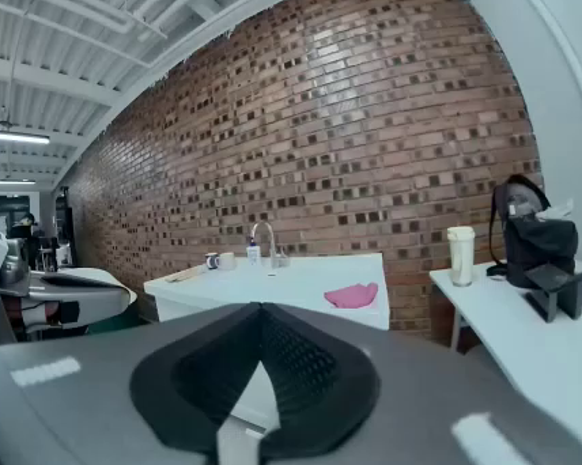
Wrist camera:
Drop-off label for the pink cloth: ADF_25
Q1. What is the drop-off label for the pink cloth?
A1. The drop-off label for the pink cloth is ADF_25.

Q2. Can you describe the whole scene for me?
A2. A dark gripper is in the foreground, facing a white counter with a sink faucet, a bottle, some cups and a pink cloth. A white table on the right holds a pale tumbler and a black bag. Behind them is a brown brick wall, with a white ribbed ceiling at the upper left.

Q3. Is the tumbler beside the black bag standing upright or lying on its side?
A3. Standing upright

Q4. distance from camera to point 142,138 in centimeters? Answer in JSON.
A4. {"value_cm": 146.3}

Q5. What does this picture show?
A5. It shows a gripper's view of a room with a brick wall, a white sink counter and a white table with a bag on it.

